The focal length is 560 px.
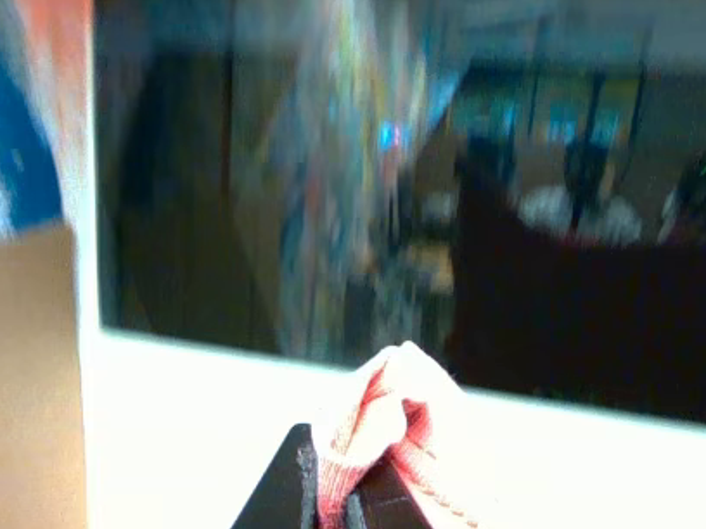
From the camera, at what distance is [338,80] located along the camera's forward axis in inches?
28.05

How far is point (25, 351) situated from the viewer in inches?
28.17

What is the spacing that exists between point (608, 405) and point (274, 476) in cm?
75.2

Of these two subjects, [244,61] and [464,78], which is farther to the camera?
[244,61]

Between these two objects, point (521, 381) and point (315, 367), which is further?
point (315, 367)

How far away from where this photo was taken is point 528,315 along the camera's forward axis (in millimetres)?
727

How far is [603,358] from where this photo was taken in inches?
28.29

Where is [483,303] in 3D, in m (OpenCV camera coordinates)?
(0.168, 0.050, 0.735)

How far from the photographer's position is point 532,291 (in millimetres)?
720

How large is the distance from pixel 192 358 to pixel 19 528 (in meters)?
0.318

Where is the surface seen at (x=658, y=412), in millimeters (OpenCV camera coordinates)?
(382, 185, 717)

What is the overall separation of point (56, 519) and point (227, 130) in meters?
0.621

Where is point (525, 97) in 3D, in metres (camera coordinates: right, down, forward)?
(0.206, -0.200, 0.676)

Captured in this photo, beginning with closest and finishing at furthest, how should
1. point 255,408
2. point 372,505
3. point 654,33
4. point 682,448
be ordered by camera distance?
point 372,505 → point 654,33 → point 682,448 → point 255,408

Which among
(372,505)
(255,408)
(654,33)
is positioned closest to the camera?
(372,505)

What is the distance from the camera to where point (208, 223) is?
79.0cm

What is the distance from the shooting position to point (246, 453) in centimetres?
81.0

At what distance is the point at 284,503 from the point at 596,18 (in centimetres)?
71.5

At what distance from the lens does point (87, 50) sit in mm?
762

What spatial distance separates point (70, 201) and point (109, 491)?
1.517 ft

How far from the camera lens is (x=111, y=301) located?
2.786 ft

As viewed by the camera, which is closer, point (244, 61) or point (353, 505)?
point (353, 505)

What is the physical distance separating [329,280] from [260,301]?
0.354 feet
